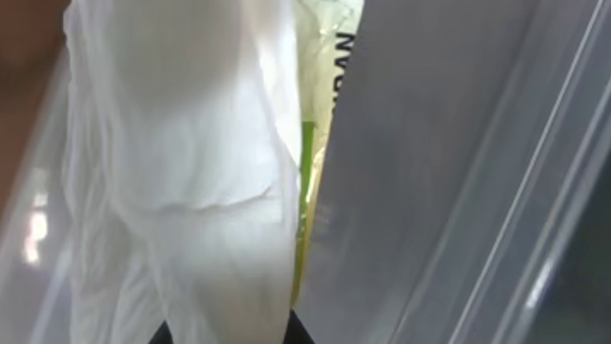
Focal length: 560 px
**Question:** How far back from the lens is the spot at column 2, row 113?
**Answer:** The distance between the lens and the spot at column 2, row 113 is 0.260 metres.

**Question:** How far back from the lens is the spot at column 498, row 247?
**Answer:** The distance between the lens and the spot at column 498, row 247 is 0.232 metres.

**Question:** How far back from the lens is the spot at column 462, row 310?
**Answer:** The distance between the lens and the spot at column 462, row 310 is 0.234 metres.

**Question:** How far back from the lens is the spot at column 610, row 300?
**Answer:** The distance between the lens and the spot at column 610, row 300 is 0.226 metres.

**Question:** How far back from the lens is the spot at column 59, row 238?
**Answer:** The distance between the lens and the spot at column 59, row 238 is 0.259 metres.

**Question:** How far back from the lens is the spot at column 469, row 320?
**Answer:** The distance between the lens and the spot at column 469, row 320 is 0.234 metres.

